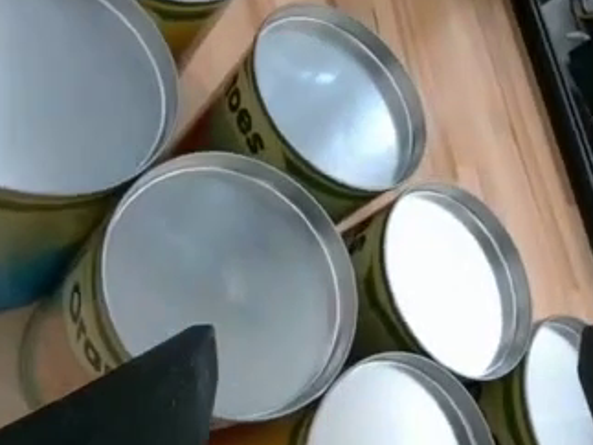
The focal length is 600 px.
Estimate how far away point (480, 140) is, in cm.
49.1
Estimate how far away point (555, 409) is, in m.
0.208
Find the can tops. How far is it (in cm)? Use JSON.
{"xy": [228, 287], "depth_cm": 14.9}
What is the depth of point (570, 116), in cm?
56.4
